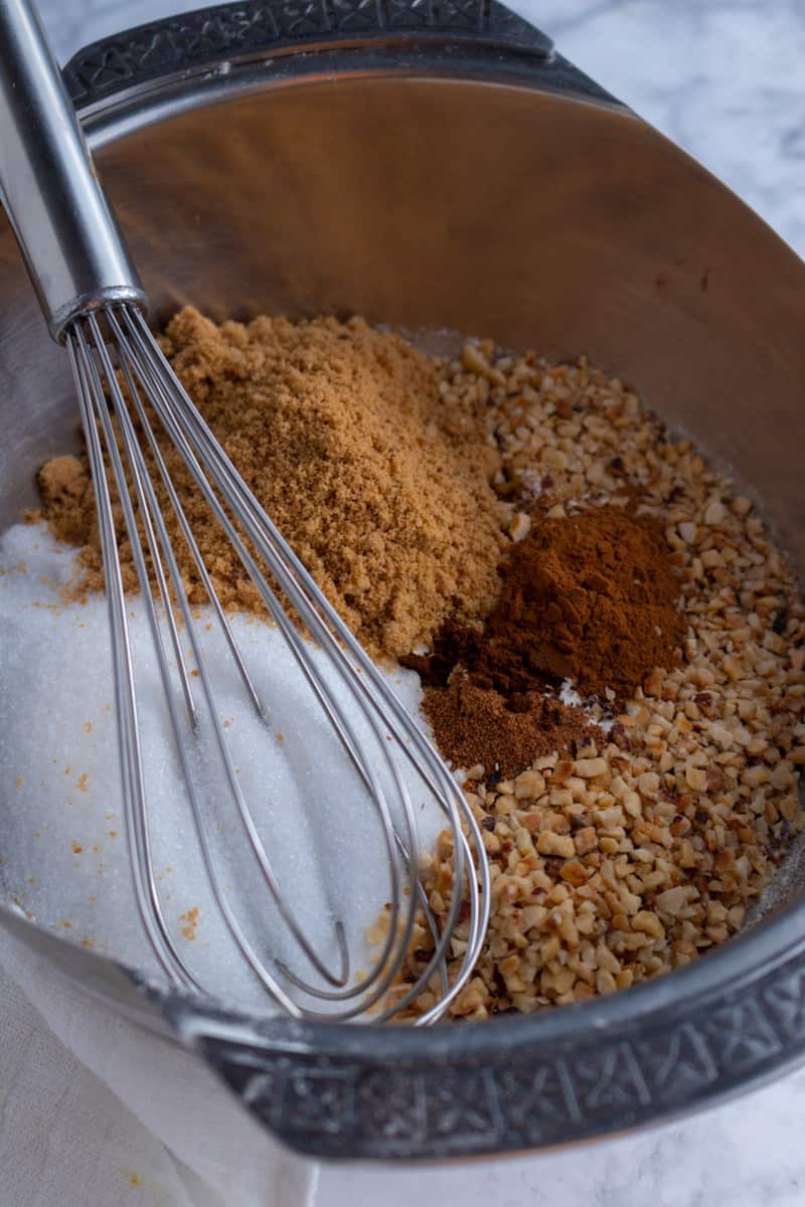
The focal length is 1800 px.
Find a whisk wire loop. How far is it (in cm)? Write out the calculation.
Location: (390, 725)
Edge pixels: (86, 320), (419, 1020)
Apparent size = sqrt((419 - 86)^2 + (1020 - 320)^2) = 775 px
Physical size: about 14.5 cm
Depth = focal length * physical size / apparent size = 1800 * 14.5 / 775 = 33.7 cm
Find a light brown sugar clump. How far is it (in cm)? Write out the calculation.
Location: (330, 475)
Edge pixels: (58, 460), (503, 539)
Apparent size = sqrt((503 - 58)^2 + (539 - 460)^2) = 452 px
Physical size: about 9.4 cm
Depth = focal length * physical size / apparent size = 1800 * 9.4 / 452 = 37.4 cm
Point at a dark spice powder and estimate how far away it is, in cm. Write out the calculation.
Location: (555, 638)
Edge pixels: (442, 750), (661, 531)
Apparent size = sqrt((661 - 442)^2 + (750 - 531)^2) = 310 px
Physical size: about 6.3 cm
Depth = focal length * physical size / apparent size = 1800 * 6.3 / 310 = 36.6 cm
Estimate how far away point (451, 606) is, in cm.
37.1
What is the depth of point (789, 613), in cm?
38.3
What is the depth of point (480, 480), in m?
0.393
